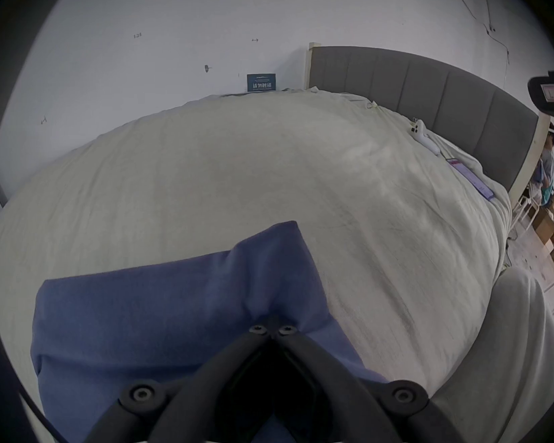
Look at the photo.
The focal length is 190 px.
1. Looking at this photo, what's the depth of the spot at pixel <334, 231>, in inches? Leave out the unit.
7.3
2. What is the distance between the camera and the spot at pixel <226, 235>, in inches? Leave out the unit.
6.9
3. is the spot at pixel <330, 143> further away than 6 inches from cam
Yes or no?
Yes.
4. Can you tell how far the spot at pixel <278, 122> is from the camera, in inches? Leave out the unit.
15.8
